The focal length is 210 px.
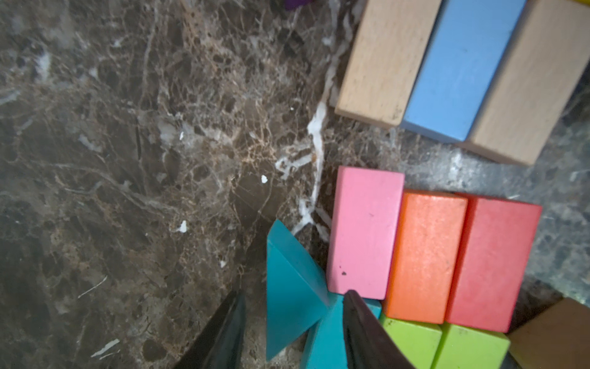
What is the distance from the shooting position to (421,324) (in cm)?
10.4

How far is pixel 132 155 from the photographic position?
12.0 cm

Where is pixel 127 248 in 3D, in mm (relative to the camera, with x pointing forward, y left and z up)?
(129, 103, -38)

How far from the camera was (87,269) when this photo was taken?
133 mm

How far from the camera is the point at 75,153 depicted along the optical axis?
4.85 inches

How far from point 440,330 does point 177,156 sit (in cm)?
16.4

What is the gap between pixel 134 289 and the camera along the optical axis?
13.2 cm

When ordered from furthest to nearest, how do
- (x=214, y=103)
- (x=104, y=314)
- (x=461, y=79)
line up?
(x=104, y=314), (x=214, y=103), (x=461, y=79)

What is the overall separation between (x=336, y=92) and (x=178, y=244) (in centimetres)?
12.2

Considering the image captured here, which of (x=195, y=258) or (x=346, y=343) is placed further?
(x=195, y=258)

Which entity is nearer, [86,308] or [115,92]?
[115,92]

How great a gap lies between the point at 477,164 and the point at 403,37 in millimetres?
70

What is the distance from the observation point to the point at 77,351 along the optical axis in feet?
0.47

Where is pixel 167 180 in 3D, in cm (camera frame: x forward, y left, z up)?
(12.0, 7.3, 0.2)

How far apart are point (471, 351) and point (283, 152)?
0.13 meters

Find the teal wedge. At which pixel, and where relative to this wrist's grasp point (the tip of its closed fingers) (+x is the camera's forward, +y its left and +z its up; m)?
(293, 271), offset (-0.007, -0.001, 0.015)

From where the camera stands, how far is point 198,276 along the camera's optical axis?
0.417 ft

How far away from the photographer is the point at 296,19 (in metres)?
0.10
